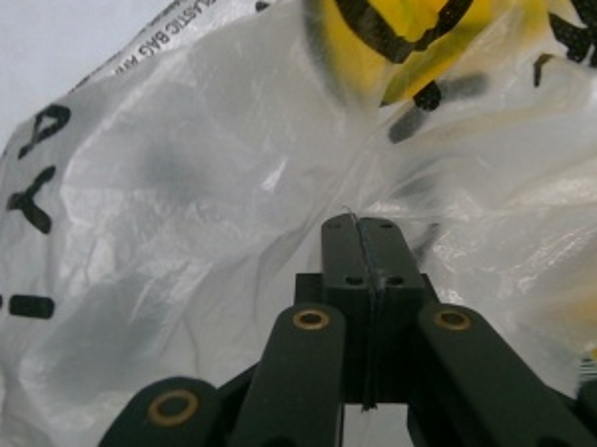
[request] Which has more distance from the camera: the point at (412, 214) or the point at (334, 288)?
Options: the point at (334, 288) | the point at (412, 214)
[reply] the point at (412, 214)
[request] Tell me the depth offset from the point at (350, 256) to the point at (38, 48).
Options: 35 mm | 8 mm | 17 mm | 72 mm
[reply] 72 mm
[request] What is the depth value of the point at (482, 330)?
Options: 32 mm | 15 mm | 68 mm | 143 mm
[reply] 68 mm
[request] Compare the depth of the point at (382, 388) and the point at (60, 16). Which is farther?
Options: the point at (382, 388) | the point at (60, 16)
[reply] the point at (60, 16)
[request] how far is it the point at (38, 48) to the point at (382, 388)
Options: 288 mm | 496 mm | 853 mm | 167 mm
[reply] 167 mm
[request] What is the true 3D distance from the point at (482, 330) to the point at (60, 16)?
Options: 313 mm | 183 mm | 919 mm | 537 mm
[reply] 183 mm
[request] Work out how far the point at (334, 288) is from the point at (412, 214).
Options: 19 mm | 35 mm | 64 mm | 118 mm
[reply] 64 mm
